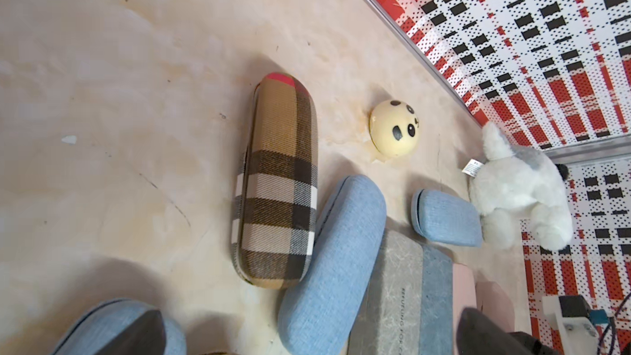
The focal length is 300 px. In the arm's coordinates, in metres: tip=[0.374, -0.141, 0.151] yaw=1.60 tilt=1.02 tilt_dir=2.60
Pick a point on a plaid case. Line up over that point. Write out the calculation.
Plaid case: at (276, 182)
Spot straight below the gripper: (166, 294)
Error right in the image ≈ 0.052 m
Error up in the image ≈ 0.070 m
Image right, in the arm's axes = (cos(yaw), sin(yaw)) = (cos(1.60), sin(1.60)) = (-0.029, 1.000)
Image up, in the arm's axes = (-sin(yaw), cos(yaw)) = (-1.000, -0.029)
Move = error right × image right + error up × image up = 0.052 × (-0.029, 1.000) + 0.070 × (-1.000, -0.029) = (-0.072, 0.050) m
Goal = tip + move = (0.374, -0.141) + (-0.072, 0.050) = (0.302, -0.091) m
Distance to move = √((-0.072)² + 0.050²) = 0.088 m
Already lined up (within 0.02 m)? 0.088 ≥ 0.02, so no
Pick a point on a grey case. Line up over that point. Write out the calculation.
Grey case: at (401, 339)
Spot straight below the gripper: (166, 294)
Error right in the image ≈ 0.208 m
Error up in the image ≈ -0.045 m
Image right, in the arm's axes = (cos(yaw), sin(yaw)) = (cos(1.60), sin(1.60)) = (-0.029, 1.000)
Image up, in the arm's axes = (-sin(yaw), cos(yaw)) = (-1.000, -0.029)
Move = error right × image right + error up × image up = 0.208 × (-0.029, 1.000) + (-0.045) × (-1.000, -0.029) = (0.039, 0.209) m
Goal = tip + move = (0.374, -0.141) + (0.039, 0.209) = (0.413, 0.068) m
Distance to move = √(0.039² + 0.209²) = 0.213 m
Already lined up (within 0.02 m)? 0.213 ≥ 0.02, so no
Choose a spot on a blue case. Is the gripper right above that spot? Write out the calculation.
Blue case: at (444, 217)
Spot straight below the gripper: (166, 294)
Error right in the image ≈ 0.309 m
Error up in the image ≈ 0.069 m
Image right, in the arm's axes = (cos(yaw), sin(yaw)) = (cos(1.60), sin(1.60)) = (-0.029, 1.000)
Image up, in the arm's axes = (-sin(yaw), cos(yaw)) = (-1.000, -0.029)
Move = error right × image right + error up × image up = 0.309 × (-0.029, 1.000) + 0.069 × (-1.000, -0.029) = (-0.078, 0.307) m
Goal = tip + move = (0.374, -0.141) + (-0.078, 0.307) = (0.296, 0.166) m
Distance to move = √((-0.078)² + 0.307²) = 0.317 m
Lined up (within 0.02 m)? 0.317 ≥ 0.02, so no
